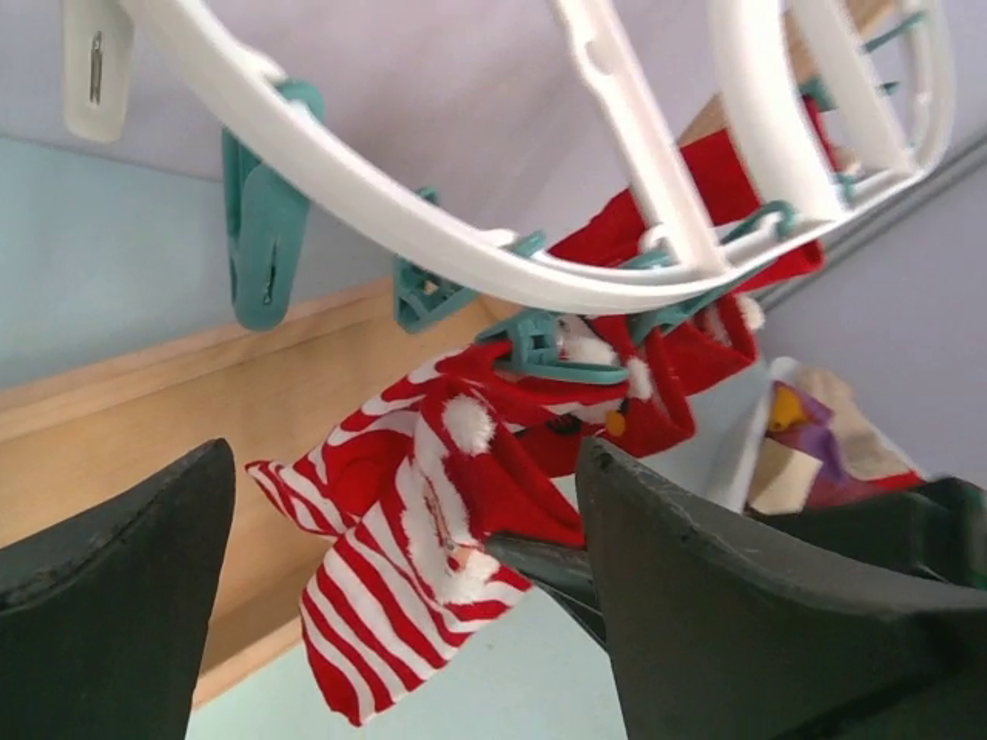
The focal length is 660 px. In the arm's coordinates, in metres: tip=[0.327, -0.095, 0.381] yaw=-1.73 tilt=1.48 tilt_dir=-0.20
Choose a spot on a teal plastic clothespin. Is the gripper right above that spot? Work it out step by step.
Teal plastic clothespin: at (266, 204)
Spot straight below the gripper: (179, 691)
Gap right in the picture: about -0.041 m (measured parallel to the ground, though from here the point appears right of the landing spot)
Gap up in the picture: about 0.041 m
Picture right, in the arm's axes = (cos(yaw), sin(yaw)) = (cos(-1.73), sin(-1.73)) = (-0.159, -0.987)
Picture up, in the arm's axes = (-sin(yaw), cos(yaw)) = (0.987, -0.159)
Move = gap right * picture right + gap up * picture up = -0.041 * (-0.159, -0.987) + 0.041 * (0.987, -0.159) = (0.047, 0.034) m
Target = tip + move = (0.327, -0.095) + (0.047, 0.034) = (0.374, -0.061) m
Length of the move = sqrt(0.047^2 + 0.034^2) = 0.058 m
Lined up (within 0.02 m)? 0.058 >= 0.02, so no
